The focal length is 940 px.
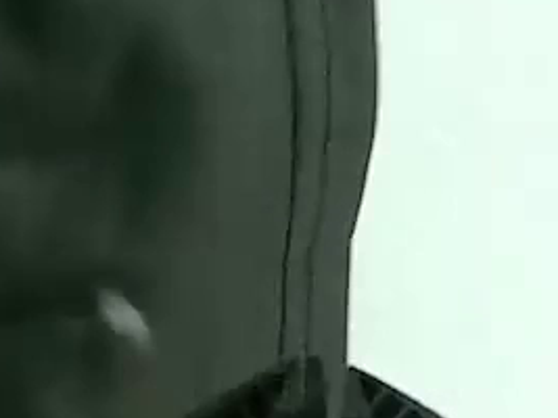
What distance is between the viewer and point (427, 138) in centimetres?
22.1

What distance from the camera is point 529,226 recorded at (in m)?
0.22

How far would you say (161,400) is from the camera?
0.18m

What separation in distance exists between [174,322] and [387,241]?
6.2 centimetres

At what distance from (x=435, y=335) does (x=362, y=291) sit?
2.1cm

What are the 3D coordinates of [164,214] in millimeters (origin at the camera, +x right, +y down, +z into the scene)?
(-21, 1, 179)

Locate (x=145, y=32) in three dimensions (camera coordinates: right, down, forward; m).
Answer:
(-0.024, -0.032, 0.177)

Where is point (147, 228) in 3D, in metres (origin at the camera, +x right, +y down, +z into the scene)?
(-0.024, 0.004, 0.179)

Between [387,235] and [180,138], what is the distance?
6.2 centimetres

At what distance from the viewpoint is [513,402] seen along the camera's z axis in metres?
0.22

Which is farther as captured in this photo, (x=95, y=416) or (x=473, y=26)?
(x=473, y=26)

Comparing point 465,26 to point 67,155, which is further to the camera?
point 465,26

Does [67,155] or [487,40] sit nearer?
[67,155]

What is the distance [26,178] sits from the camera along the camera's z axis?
7.01 inches

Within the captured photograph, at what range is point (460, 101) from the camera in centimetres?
22.1

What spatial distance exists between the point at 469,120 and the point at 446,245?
0.099 feet

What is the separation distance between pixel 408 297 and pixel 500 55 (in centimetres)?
6.2

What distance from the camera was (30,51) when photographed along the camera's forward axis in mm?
179

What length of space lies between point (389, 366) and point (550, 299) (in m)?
0.04

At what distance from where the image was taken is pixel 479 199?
0.22 m

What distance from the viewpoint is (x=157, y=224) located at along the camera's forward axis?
0.586 ft
